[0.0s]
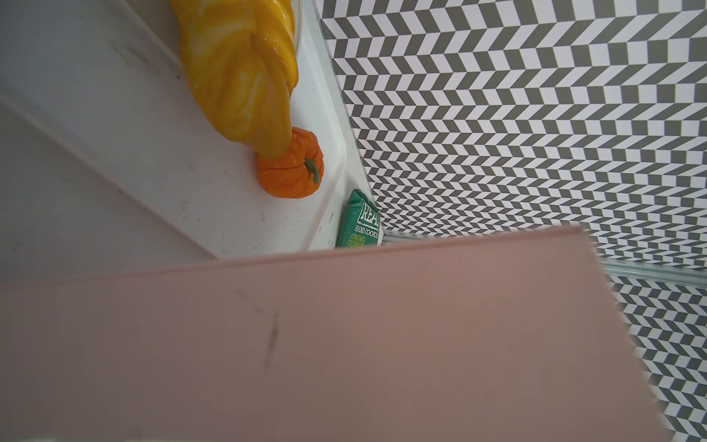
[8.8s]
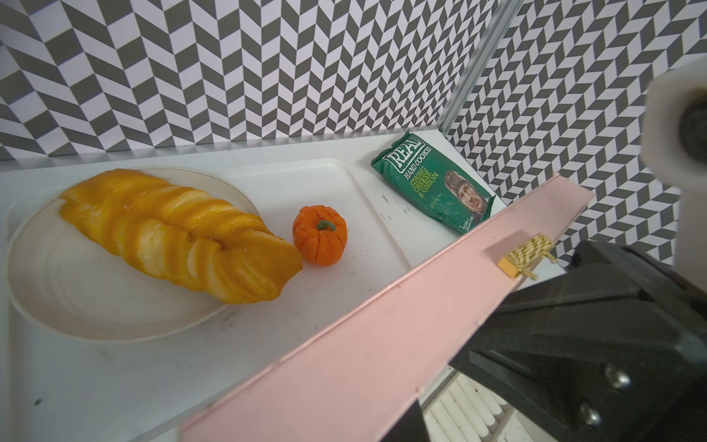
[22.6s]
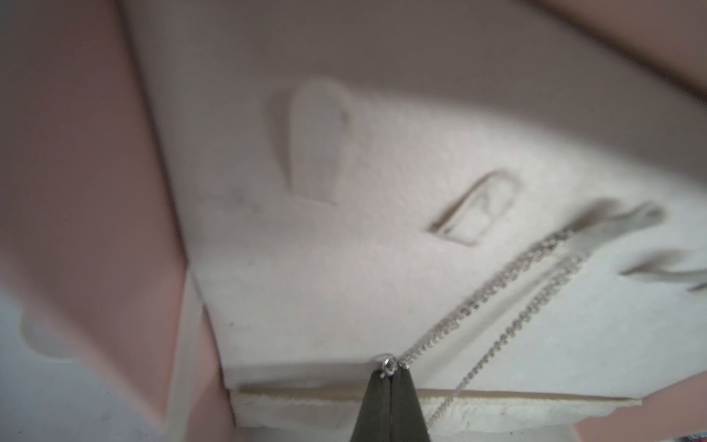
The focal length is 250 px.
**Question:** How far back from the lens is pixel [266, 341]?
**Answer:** About 8.5 cm.

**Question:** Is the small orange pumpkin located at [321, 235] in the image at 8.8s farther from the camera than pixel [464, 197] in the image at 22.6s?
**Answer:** Yes.

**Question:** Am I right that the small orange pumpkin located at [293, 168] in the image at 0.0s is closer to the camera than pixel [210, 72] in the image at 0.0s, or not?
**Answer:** No.

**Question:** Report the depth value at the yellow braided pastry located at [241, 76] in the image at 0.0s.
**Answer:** About 16.3 cm.

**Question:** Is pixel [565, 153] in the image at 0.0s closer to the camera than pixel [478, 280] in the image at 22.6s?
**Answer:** No.

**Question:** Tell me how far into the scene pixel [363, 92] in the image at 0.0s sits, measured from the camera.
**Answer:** About 41.3 cm.

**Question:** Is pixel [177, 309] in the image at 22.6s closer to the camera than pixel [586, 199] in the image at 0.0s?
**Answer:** Yes.

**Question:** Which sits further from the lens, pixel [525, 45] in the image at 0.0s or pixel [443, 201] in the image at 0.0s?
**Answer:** Pixel [443, 201] in the image at 0.0s.

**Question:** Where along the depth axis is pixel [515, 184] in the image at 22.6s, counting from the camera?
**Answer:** About 5.2 cm.

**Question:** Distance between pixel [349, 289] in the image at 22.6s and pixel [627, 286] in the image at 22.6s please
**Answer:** About 8.8 cm.

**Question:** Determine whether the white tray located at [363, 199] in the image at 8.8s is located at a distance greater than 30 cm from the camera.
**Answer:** Yes.

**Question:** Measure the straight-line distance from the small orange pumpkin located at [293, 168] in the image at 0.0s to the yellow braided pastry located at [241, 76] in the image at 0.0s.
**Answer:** About 10.3 cm.

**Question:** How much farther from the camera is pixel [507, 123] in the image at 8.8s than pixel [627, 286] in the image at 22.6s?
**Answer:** 53.4 cm.

